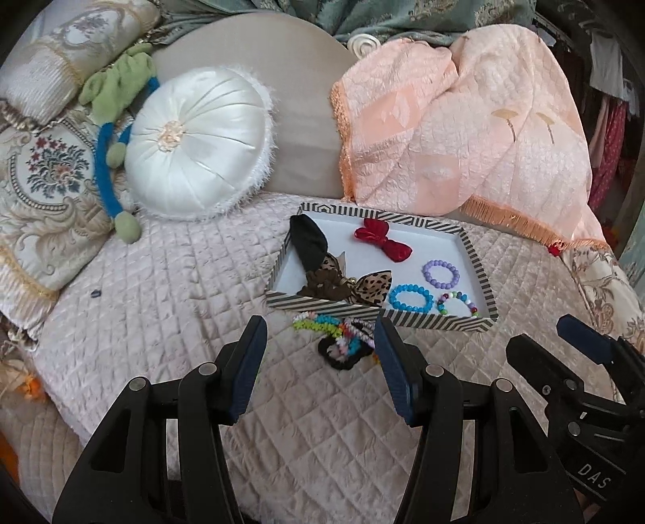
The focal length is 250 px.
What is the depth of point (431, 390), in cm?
6.8
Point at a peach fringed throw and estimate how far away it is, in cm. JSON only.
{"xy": [475, 126], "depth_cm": 41.4}
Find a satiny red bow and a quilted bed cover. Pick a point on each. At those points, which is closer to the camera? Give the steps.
Satiny red bow: at (375, 230), depth ~ 43.5 cm
Quilted bed cover: at (321, 446), depth ~ 19.9 cm
Comparison: 19.9 < 43.5
Closer to the camera: quilted bed cover
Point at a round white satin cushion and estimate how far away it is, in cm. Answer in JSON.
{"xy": [198, 155], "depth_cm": 41.5}
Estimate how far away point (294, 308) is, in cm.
32.1
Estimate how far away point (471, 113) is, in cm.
41.8
